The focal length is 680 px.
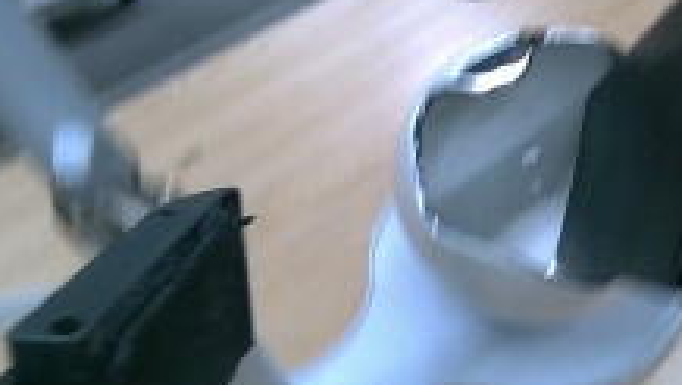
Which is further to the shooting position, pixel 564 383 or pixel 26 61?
pixel 564 383

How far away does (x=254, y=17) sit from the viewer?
1.701 m

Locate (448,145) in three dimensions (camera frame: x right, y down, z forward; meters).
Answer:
(0.049, -0.021, 0.304)

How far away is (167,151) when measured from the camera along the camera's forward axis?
0.488 metres

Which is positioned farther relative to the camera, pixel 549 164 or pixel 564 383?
pixel 549 164

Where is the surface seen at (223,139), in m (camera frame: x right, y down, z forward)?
(-0.077, -0.037, 0.484)

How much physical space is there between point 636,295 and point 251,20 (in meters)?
1.509

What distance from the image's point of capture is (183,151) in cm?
48.4

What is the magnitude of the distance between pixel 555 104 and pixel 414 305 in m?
0.121

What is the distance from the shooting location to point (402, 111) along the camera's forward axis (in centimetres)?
45.6

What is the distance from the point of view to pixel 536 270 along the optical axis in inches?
9.71

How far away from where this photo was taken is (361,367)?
0.321 m

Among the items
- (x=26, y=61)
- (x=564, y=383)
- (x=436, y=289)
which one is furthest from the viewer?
(x=436, y=289)

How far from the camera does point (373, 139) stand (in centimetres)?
44.4

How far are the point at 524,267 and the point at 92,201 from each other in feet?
0.485

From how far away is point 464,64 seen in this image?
0.289 m

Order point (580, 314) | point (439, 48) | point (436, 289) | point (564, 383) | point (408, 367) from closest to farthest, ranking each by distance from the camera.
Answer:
1. point (580, 314)
2. point (564, 383)
3. point (408, 367)
4. point (436, 289)
5. point (439, 48)

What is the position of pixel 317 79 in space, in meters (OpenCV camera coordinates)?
(-0.015, -0.082, 0.503)

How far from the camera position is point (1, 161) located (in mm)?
1566

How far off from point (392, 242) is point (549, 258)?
84 millimetres

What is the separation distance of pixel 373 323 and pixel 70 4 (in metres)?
1.670

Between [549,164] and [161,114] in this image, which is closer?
[549,164]

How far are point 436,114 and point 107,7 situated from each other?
1788 mm
